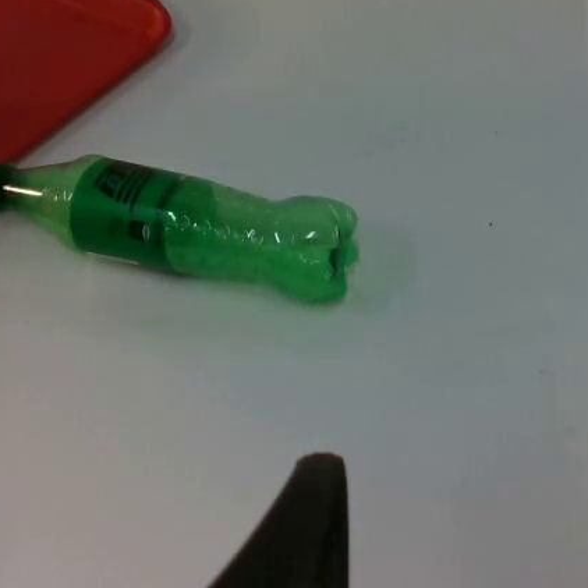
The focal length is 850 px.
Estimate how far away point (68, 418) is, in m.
0.449
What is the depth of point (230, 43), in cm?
66.5
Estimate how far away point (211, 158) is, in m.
0.578
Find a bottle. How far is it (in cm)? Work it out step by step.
Pixel: (165, 219)
Endpoints: (153, 266), (173, 173)
Size in pixels = sqrt((173 - 153)^2 + (266 - 173)^2) = 95 px
Actual size: about 5.4 cm
Depth = focal length * actual size / size in pixels = 850 * 5.4 / 95 = 48.3 cm
